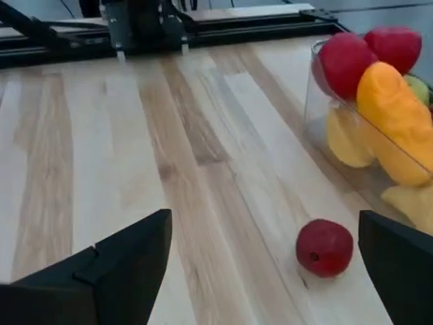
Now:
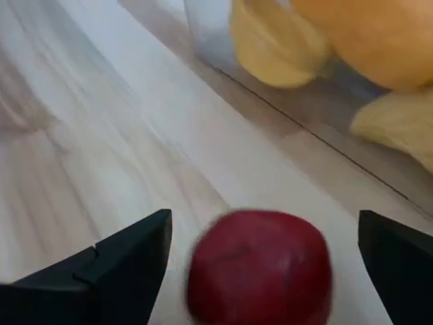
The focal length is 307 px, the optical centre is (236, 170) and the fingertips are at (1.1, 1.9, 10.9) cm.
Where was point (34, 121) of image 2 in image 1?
[220, 156]
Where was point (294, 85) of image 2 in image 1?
[356, 166]
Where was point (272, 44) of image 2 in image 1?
[348, 143]
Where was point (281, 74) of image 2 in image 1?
[350, 159]
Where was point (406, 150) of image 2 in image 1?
[405, 213]
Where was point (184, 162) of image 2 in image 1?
[292, 193]
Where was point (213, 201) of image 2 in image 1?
[304, 216]
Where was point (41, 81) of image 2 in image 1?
[221, 133]
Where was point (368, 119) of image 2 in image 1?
[390, 195]
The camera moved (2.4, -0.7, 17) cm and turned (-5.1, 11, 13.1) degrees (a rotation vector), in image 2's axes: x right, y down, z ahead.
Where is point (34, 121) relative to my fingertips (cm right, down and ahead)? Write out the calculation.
Same point in image 1: (220, 156)
Lens distortion: small
Without the rotation = (220, 156) rotated by (5.1, -11, -13.1) degrees = (154, 139)
Shift in x = 154 - 34 = 120 px
Pixels from centre = 154 - 236 = -82 px
Depth = (focal length * move right - pixels from centre * move ahead) / shift = (307 * 2.4 - (-82) * 17) / 120 = (736.8 - (-1394)) / 120 = 2130.8 / 120 = 17.8 cm
Right of the camera ≈ -11.9 cm
Down from the camera ≈ -2.9 cm
Offset = (right, down, depth) - fingertips = (-11.9, -2.9, 17.8) - (1.1, 1.9, 10.9) = (-13.0, -4.8, 6.9) cm
Is that point where the fingertips would close? no
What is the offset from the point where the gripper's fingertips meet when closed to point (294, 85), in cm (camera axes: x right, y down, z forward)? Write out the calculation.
Same point in image 1: (356, 166)
Lens distortion: small
Without the rotation = (356, 166) rotated by (5.1, -11, -13.1) degrees = (286, 120)
Shift in y = 120 - 85 = 35 px
Pixels from centre = 120 - 170 = -50 px
Depth = (focal length * move down - pixels from centre * move ahead) / shift = (307 * (-0.7) - (-50) * 17) / 35 = (-214.9 - (-850)) / 35 = 635.1 / 35 = 18.1 cm
Right of the camera = (x - centre x) * depth / focal length = (294 - 236) * 18.1 / 307 = 3.4 cm
Down from the camera = (y - centre y) * depth / focal length = (85 - 170) * 18.1 / 307 = -5.0 cm
Offset = (right, down, depth) - fingertips = (3.4, -5.0, 18.1) - (1.1, 1.9, 10.9) = (2.3, -6.9, 7.2) cm
Is that point where the fingertips would close? no
